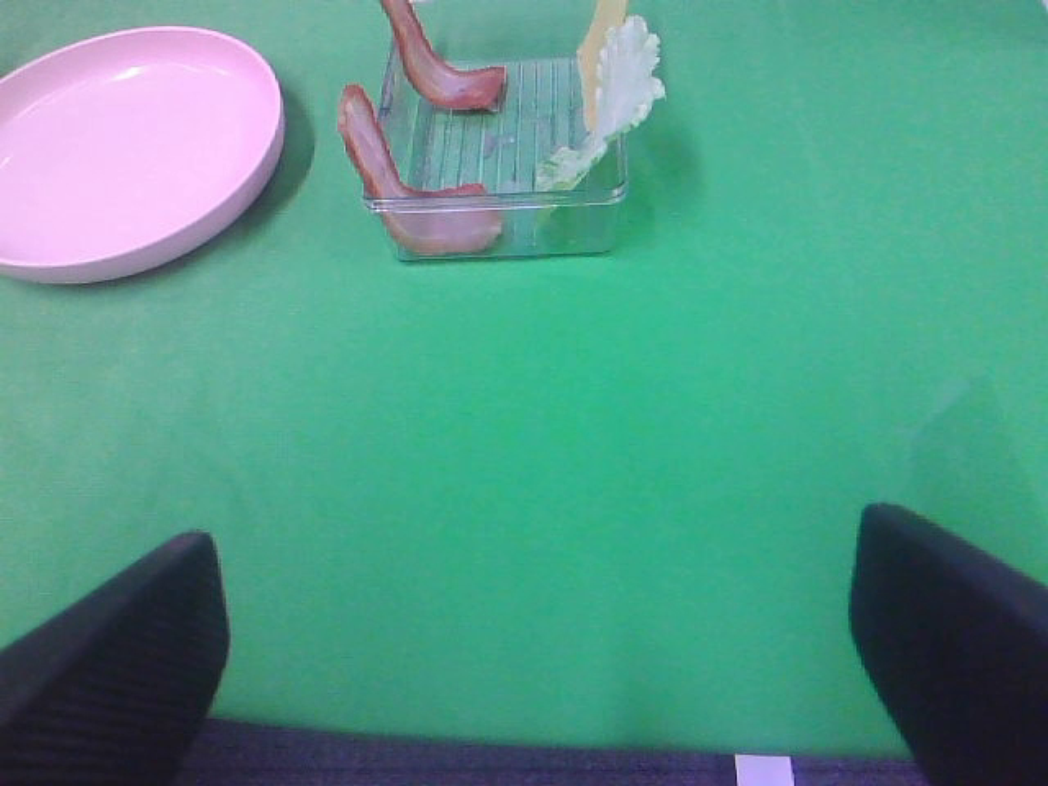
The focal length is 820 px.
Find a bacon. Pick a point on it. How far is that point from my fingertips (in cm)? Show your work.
Where the fingertips would meet: pixel (525, 575), depth ≈ 12.0 cm
Bacon: pixel (449, 89), depth ≈ 50.5 cm
Ahead = object depth - fingertip depth = 50.5 - 12.0 = 38.5 cm
Right of the fingertips ≈ -4.6 cm
Down from the fingertips ≈ -19.9 cm
Distance = sqrt(ahead^2 + right^2 + down^2) = sqrt(38.5^2 + (-4.6)^2 + (-19.9)^2) = 43.6 cm
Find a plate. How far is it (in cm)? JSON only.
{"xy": [143, 131], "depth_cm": 51.1}
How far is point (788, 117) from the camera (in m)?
0.48
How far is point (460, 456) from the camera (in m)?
0.37
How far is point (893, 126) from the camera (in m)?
0.47
